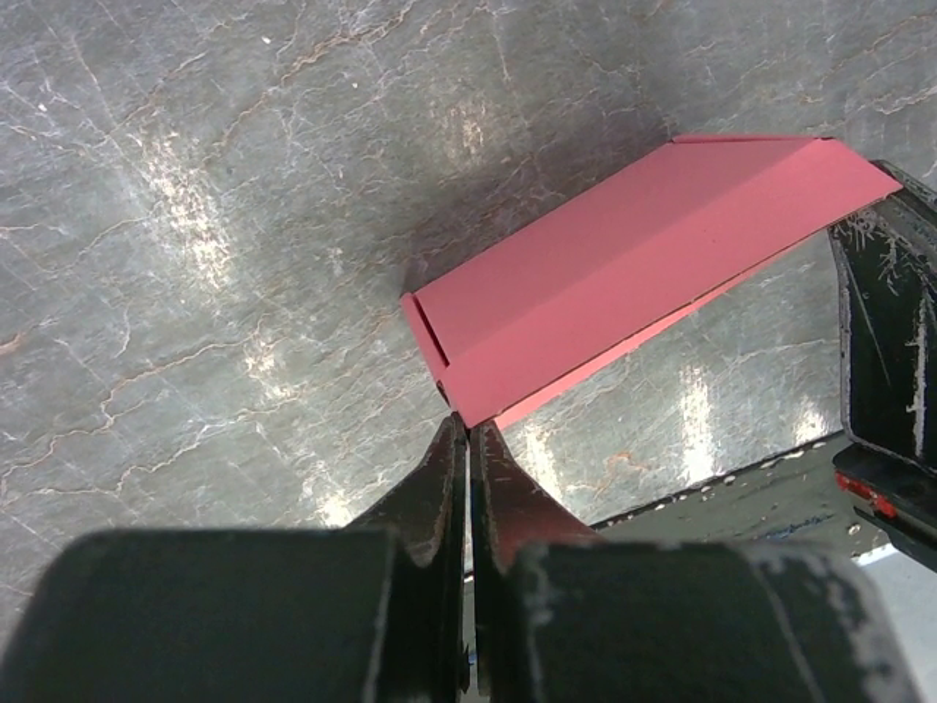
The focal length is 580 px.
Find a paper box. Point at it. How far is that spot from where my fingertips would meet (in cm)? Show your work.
Where the fingertips would meet: at (468, 428), depth ≈ 14.9 cm
Paper box: at (583, 284), depth ≈ 15.3 cm
Forward = object depth - fingertip depth = 15.3 - 14.9 = 0.4 cm
Right of the fingertips ≈ 3.1 cm
Down from the fingertips ≈ -3.8 cm
Distance = sqrt(forward^2 + right^2 + down^2) = sqrt(0.4^2 + 3.1^2 + (-3.8)^2) = 4.9 cm
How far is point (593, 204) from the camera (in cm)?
20.6
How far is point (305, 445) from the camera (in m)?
0.242
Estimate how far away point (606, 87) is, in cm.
21.1
